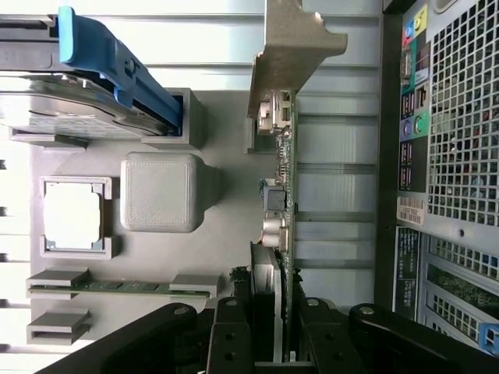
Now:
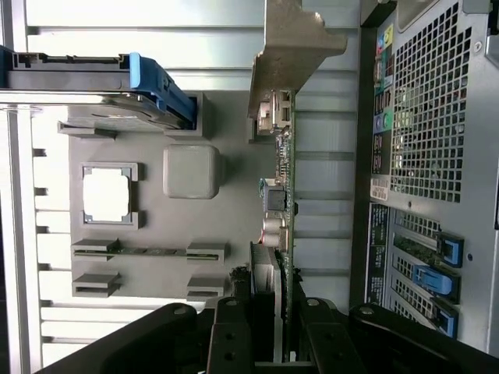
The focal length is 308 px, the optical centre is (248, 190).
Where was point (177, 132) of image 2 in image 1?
[158, 139]
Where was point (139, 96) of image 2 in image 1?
[85, 80]
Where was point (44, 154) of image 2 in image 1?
[4, 167]
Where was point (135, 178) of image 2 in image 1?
[108, 196]
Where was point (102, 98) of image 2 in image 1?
[30, 83]
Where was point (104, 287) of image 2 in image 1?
[68, 331]
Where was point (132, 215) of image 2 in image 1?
[104, 241]
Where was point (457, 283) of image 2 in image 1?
out of view
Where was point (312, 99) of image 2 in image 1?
[322, 101]
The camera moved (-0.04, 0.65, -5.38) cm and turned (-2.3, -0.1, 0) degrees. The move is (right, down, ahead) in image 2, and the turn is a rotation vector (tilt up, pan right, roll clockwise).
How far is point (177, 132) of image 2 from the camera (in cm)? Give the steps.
Match in image 1: (158, 139)
Lens distortion: small
Without the rotation = (158, 139) rotated by (2.3, 0.1, 0) degrees = (158, 126)
Parallax in x = 158 - 177 = -19 px
Pixels from centre = 158 - 248 = -90 px
Depth = (focal length * move right - pixels from centre * move ahead) / parallax = (308 * (-0.04) - (-90) * (-5.38)) / (-19) = (-12.32 - 484.2) / (-19) = -496.52 / (-19) = 26.1 cm
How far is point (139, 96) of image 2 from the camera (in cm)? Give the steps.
Match in image 1: (85, 80)
Lens distortion: small
Without the rotation = (85, 80) rotated by (2.3, 0.1, 0) degrees = (83, 66)
Parallax in x = 83 - 139 = -56 px
Pixels from centre = 83 - 248 = -165 px
Depth = (focal length * move right - pixels from centre * move ahead) / parallax = (308 * (-0.04) - (-165) * (-5.38)) / (-56) = (-12.32 - 887.7) / (-56) = -900.02 / (-56) = 16.1 cm
